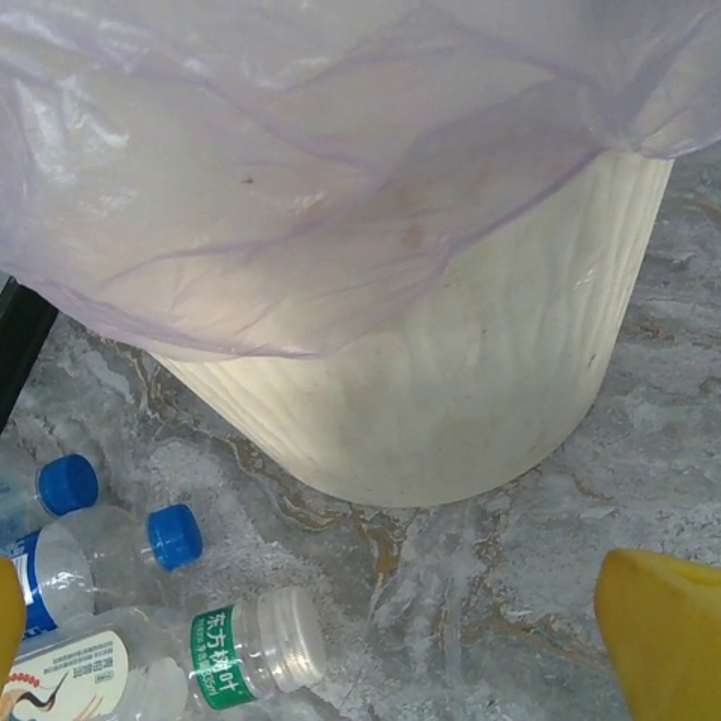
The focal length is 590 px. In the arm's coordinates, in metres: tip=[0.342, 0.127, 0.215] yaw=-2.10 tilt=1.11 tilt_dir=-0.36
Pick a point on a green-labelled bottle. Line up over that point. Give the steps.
Green-labelled bottle: pixel (227, 646)
Going straight down, the gripper lands at: (464, 711)
Error right in the picture ~ -0.086 m
Error up in the picture ~ 0.023 m
Picture right, in the arm's axes = (cos(yaw), sin(yaw)) = (cos(-2.10), sin(-2.10)) = (-0.505, -0.863)
Picture up, in the arm's axes = (-sin(yaw), cos(yaw)) = (0.863, -0.505)
Move = error right * picture right + error up * picture up = -0.086 * (-0.505, -0.863) + 0.023 * (0.863, -0.505) = (0.063, 0.063) m
New position = tip + move = (0.342, 0.127) + (0.063, 0.063) = (0.405, 0.190) m
Distance to move = sqrt(0.063**2 + 0.063**2) = 0.089 m
Lined up already (within 0.02 m)? 0.089 >= 0.02, so no
